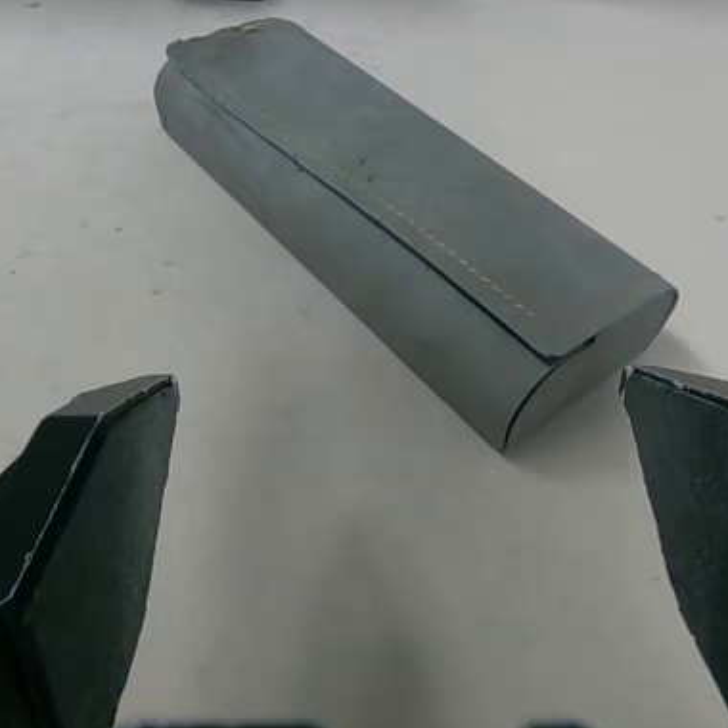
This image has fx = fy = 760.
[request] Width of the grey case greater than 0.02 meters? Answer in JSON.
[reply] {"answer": true}
